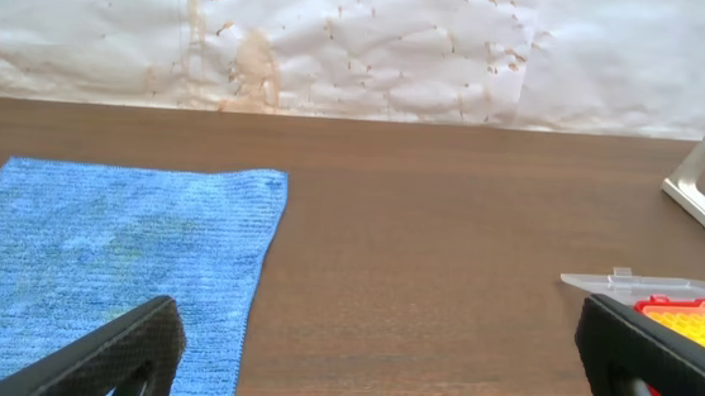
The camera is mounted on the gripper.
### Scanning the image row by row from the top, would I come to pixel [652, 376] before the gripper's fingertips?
no

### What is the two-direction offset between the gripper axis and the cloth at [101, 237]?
left 24.2 centimeters and down 13.3 centimeters

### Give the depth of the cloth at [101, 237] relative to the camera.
34.8 centimeters

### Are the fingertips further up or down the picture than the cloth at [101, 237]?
down

